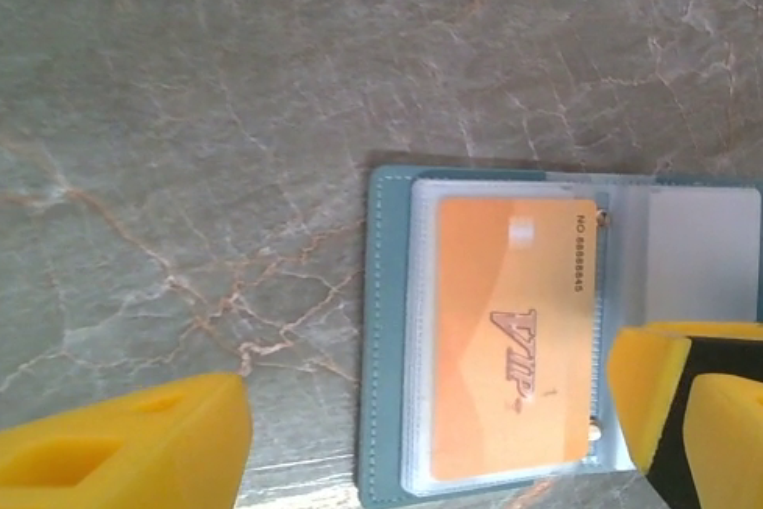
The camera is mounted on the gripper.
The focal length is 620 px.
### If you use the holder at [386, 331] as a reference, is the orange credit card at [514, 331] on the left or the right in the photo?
right

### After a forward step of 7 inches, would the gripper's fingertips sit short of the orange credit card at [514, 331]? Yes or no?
no

